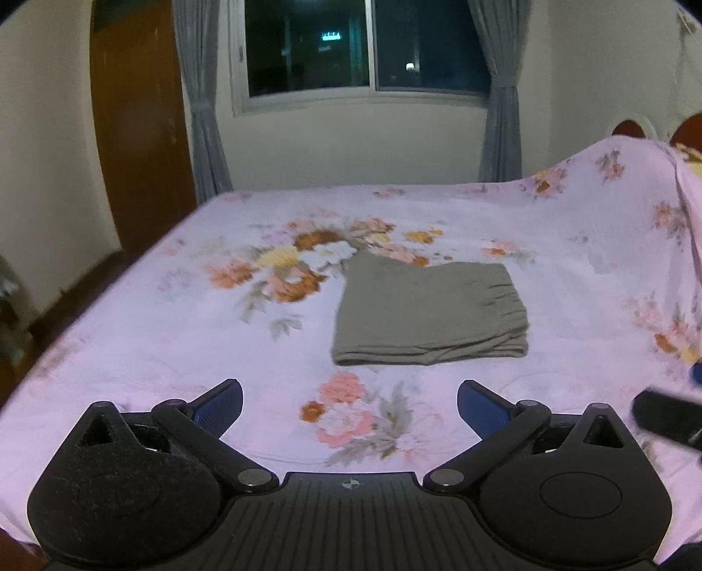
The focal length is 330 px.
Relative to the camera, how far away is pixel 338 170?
6.439 feet

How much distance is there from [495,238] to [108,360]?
926 millimetres

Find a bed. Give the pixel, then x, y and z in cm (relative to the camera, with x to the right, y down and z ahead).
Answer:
[131,333], at (-42.7, 5.7, 53.0)

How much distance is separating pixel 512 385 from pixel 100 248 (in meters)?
2.880

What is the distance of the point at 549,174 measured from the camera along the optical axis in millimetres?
936

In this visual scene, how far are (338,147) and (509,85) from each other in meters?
1.198

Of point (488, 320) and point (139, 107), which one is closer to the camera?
point (488, 320)

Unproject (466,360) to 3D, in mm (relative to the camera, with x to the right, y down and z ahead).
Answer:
(164, 81, 450)

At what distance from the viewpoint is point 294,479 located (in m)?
0.061

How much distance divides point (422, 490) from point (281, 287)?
2.024 feet

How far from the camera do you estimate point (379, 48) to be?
5.283 ft

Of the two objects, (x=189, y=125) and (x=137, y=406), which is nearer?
(x=137, y=406)

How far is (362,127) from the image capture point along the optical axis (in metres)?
1.831

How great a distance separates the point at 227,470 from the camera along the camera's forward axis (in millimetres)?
62

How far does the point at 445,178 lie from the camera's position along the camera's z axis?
1.987 m

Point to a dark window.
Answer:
(361, 48)

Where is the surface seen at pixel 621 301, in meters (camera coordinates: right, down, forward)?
(0.588, -0.004, 0.539)

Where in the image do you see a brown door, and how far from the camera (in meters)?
(140, 131), 1.732 meters

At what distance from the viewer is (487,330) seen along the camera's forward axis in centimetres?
45.8

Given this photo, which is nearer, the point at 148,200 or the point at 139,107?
the point at 139,107
